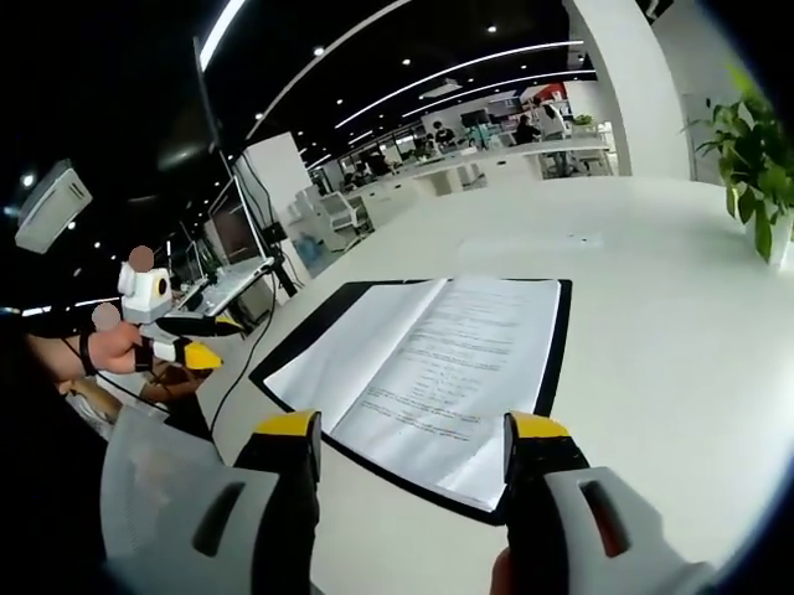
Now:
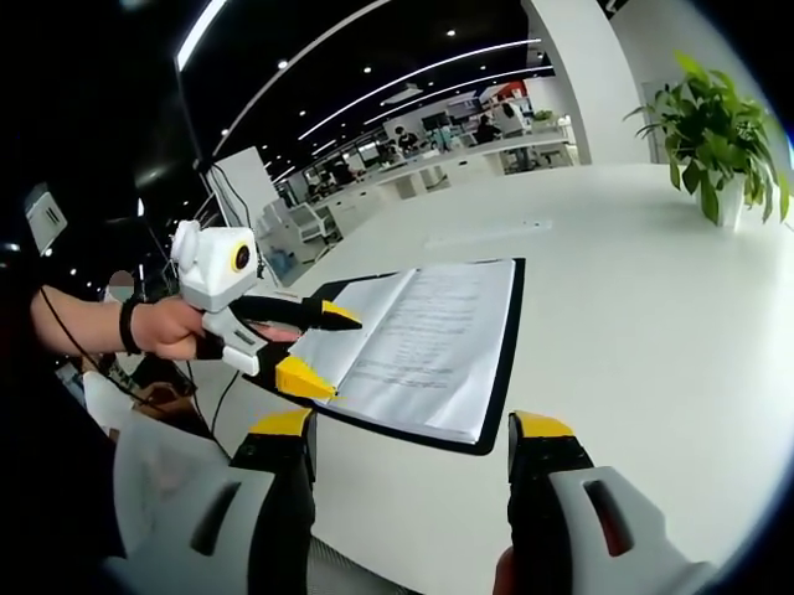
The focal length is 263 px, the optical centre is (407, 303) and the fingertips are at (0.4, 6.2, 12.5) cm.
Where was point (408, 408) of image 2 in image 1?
[421, 459]
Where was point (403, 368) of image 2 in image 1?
[421, 406]
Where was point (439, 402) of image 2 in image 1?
[458, 458]
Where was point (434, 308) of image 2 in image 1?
[465, 332]
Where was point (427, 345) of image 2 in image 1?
[451, 380]
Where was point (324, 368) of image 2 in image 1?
[332, 389]
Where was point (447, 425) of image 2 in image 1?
[462, 489]
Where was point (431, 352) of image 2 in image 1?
[455, 390]
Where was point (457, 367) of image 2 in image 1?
[484, 416]
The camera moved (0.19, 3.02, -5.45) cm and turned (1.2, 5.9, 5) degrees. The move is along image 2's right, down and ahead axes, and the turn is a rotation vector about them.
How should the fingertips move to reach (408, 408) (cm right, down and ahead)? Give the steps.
Match in image 1: (421, 459)
Lens distortion: too large to triangulate
Depth ≈ 24.4 cm
Right of the camera ≈ 0.2 cm
Down from the camera ≈ 10.4 cm
Offset = (right, down, depth) - fingertips = (0.2, 10.4, 24.4) - (0.4, 6.2, 12.5) = (-0.2, 4.2, 11.9) cm
Is that point where the fingertips would close? no
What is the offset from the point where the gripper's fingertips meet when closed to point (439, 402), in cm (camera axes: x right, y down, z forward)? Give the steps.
Match in image 1: (458, 458)
Lens distortion: too large to triangulate
Depth ≈ 23.4 cm
Right of the camera ≈ 3.1 cm
Down from the camera ≈ 9.3 cm
Offset = (right, down, depth) - fingertips = (3.1, 9.3, 23.4) - (0.4, 6.2, 12.5) = (2.7, 3.1, 10.9) cm
Is that point where the fingertips would close? no
